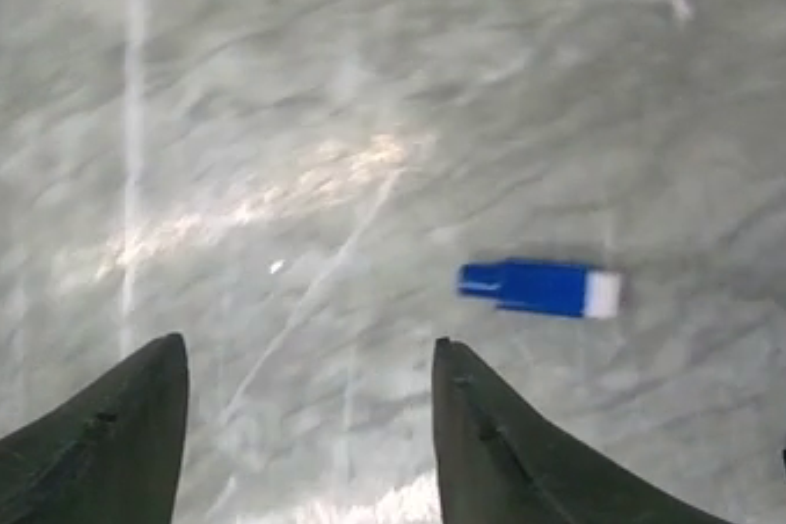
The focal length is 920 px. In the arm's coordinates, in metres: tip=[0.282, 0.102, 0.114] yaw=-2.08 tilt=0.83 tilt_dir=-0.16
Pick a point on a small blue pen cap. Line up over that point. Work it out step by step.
Small blue pen cap: at (518, 284)
Where the gripper would land: (456, 283)
Error right in the image ≈ 0.017 m
Error up in the image ≈ 0.001 m
Image right, in the arm's axes = (cos(yaw), sin(yaw)) = (cos(-2.08), sin(-2.08)) = (-0.487, -0.873)
Image up, in the arm's axes = (-sin(yaw), cos(yaw)) = (0.873, -0.487)
Move = error right × image right + error up × image up = 0.017 × (-0.487, -0.873) + 0.001 × (0.873, -0.487) = (-0.007, -0.015) m
New position = tip + move = (0.282, 0.102) + (-0.007, -0.015) = (0.275, 0.087) m
Length of the move = √((-0.007)² + (-0.015)²) = 0.017 m
Lined up to begin with (within 0.02 m)? 0.017 < 0.02, so yes
